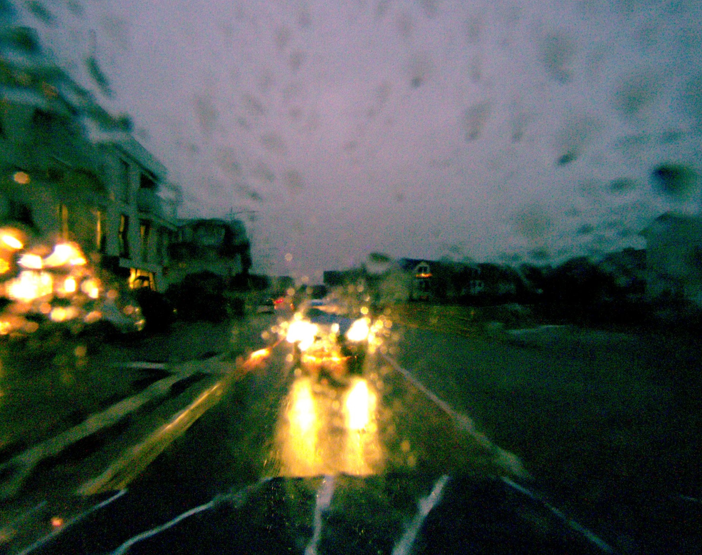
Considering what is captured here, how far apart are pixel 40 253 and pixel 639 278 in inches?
1839

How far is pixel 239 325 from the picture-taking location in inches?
741

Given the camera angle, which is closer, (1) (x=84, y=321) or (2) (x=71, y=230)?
(1) (x=84, y=321)

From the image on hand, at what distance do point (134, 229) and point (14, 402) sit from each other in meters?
18.4

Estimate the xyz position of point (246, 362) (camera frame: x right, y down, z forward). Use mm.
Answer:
(-2574, 2072, 8073)

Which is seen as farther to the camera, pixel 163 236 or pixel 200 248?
pixel 200 248

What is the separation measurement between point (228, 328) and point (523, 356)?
1293cm

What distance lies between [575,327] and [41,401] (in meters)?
18.1

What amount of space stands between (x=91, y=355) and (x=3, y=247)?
624 cm

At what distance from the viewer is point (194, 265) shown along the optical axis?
35736 millimetres

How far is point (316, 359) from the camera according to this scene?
7.93 m

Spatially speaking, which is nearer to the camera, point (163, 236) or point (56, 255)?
point (56, 255)

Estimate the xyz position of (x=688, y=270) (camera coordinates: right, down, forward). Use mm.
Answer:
(23334, -372, 25581)

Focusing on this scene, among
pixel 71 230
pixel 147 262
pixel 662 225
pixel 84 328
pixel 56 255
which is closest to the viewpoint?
pixel 84 328

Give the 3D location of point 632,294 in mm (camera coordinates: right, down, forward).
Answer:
(26073, 1708, 33804)

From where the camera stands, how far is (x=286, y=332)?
56.1 feet

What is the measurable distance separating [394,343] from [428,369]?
4.60m

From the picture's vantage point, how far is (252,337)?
13840 millimetres

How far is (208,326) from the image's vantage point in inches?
668

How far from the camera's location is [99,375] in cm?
634

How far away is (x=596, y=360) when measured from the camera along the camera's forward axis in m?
8.75

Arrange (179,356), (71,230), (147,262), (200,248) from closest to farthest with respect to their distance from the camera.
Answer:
(179,356) < (71,230) < (147,262) < (200,248)

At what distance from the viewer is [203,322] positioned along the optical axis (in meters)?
18.7
